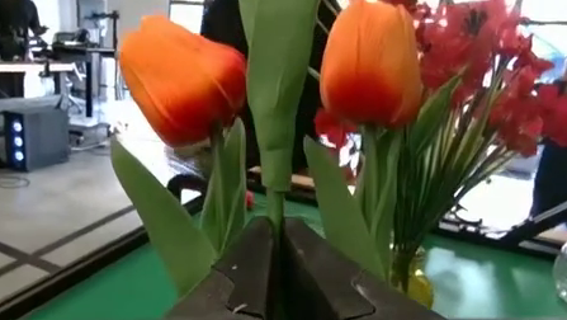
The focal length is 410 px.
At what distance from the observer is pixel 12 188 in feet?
9.100

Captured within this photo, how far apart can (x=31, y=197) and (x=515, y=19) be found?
3075 millimetres

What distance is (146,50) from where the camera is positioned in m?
0.124

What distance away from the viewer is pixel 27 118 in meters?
3.036

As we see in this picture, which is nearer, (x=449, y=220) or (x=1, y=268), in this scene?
(x=449, y=220)

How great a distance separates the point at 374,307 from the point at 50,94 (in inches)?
164.56

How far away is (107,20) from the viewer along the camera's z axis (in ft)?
13.613

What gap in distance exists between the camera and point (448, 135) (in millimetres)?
343

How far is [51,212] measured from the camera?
8.219 ft

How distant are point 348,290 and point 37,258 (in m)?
2.344

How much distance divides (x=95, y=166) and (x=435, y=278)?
3436mm

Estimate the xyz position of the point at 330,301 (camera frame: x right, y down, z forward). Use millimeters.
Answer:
(7, 22, 65)

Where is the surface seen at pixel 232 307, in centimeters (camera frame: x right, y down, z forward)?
(-0.8, 2.2, 6.0)

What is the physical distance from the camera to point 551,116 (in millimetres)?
327

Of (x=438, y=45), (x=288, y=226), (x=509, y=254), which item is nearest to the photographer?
(x=288, y=226)

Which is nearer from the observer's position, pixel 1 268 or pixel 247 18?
pixel 247 18

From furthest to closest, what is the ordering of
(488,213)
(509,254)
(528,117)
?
1. (488,213)
2. (509,254)
3. (528,117)

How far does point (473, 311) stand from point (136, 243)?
1.477ft

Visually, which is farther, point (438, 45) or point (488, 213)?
point (488, 213)

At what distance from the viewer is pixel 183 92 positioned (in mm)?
123

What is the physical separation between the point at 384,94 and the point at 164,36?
0.077 metres

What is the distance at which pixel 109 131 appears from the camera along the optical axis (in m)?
4.413

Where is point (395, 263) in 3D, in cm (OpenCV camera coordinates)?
(9.9, 9.3, 37.9)
